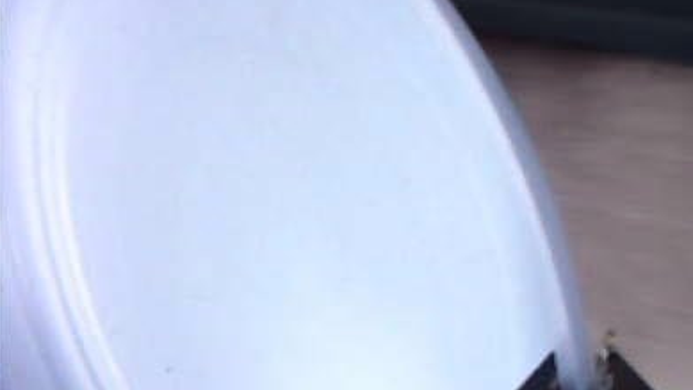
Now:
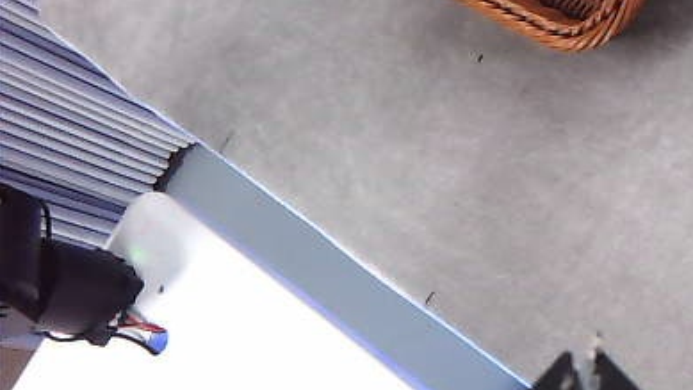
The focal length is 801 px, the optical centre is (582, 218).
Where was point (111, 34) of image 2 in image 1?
out of view
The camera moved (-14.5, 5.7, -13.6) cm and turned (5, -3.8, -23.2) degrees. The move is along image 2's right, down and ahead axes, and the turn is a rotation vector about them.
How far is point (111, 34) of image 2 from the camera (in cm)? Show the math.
Same point in image 1: out of view, so can't triangulate
Estimated depth ≈ 68.1 cm
